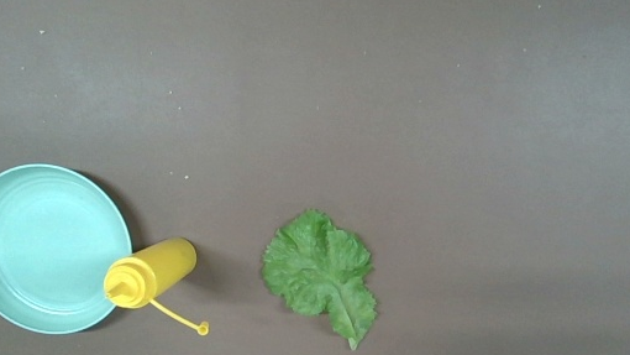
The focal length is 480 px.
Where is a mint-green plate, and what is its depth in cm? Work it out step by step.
Pixel: (45, 235)
Opposite edges: (18, 324), (70, 169)
Span in pixels = √((70 - 18)² + (324 - 169)²) = 163 px
True span ≈ 19.7 cm
Distance = focal length · true span / span in pixels = 480 · 19.7 / 163 = 58.0 cm
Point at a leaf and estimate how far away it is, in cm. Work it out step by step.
Pixel: (316, 264)
Opposite edges: (273, 238), (374, 306)
Span in pixels = √((374 - 273)² + (306 - 238)²) = 122 px
True span ≈ 14.1 cm
Distance = focal length · true span / span in pixels = 480 · 14.1 / 122 = 55.5 cm
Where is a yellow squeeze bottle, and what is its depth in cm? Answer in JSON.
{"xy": [143, 275], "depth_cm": 41.8}
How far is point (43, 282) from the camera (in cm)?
57.1
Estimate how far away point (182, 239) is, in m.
0.56
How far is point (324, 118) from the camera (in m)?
0.53
